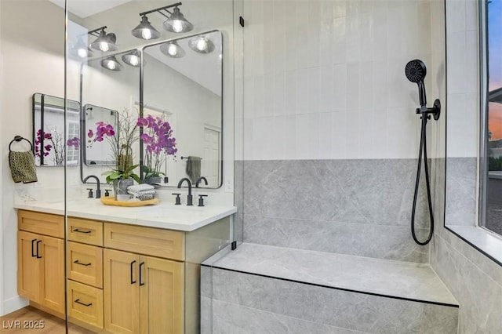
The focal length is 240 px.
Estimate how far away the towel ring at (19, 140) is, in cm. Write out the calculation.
Opposite edges: (8, 145), (33, 146)
Physical span: about 20.9 cm
Span in pixels = sqrt((33 - 8)^2 + (146 - 145)^2) = 25 px
Depth = focal length * physical span / span in pixels = 240 * 20.9 / 25 = 200.6 cm
